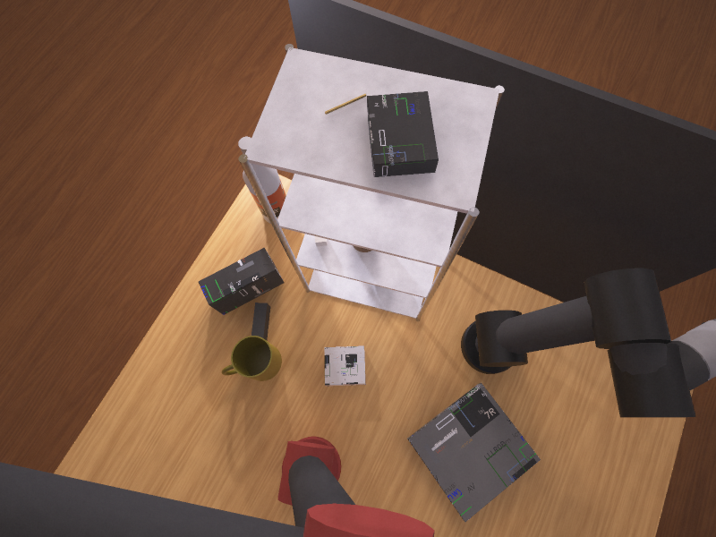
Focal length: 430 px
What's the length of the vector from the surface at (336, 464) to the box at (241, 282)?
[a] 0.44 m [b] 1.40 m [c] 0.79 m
[a] 0.44 m
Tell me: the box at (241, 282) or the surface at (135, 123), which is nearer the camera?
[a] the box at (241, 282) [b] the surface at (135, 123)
[a] the box at (241, 282)
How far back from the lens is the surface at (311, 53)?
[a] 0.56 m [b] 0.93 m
[a] 0.56 m
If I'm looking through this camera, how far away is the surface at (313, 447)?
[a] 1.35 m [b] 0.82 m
[b] 0.82 m
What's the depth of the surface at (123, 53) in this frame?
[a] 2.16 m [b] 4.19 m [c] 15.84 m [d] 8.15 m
[a] 2.16 m
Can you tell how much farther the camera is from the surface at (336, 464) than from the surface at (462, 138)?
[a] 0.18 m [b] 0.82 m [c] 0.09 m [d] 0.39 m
[d] 0.39 m
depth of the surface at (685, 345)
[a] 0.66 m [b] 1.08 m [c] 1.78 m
[a] 0.66 m
